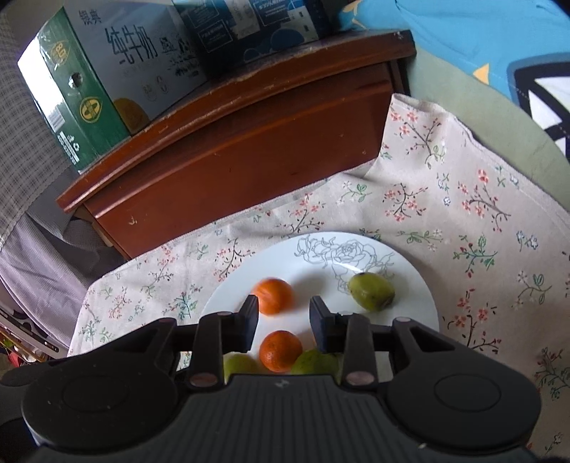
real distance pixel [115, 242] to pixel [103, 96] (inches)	9.1
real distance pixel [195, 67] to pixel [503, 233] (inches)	20.5
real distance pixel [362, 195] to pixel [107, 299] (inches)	15.8
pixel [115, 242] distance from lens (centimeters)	35.6
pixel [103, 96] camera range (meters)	0.200
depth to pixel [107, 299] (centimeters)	35.1
